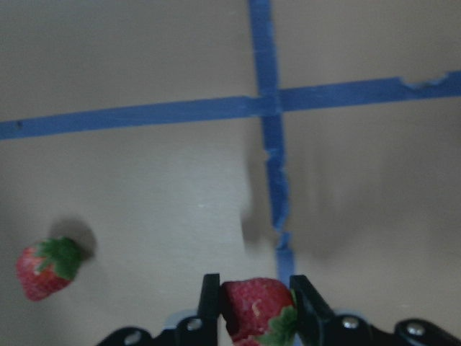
<question>What forward distance along the approach axis separates the fingertips from the red strawberry located at <47, 266>? In cm, please.</question>
<answer>2.0 centimeters.</answer>
<question>Which way should the end effector shift to line up with the red strawberry located at <47, 266>, left or right?</question>
<answer>Left.</answer>
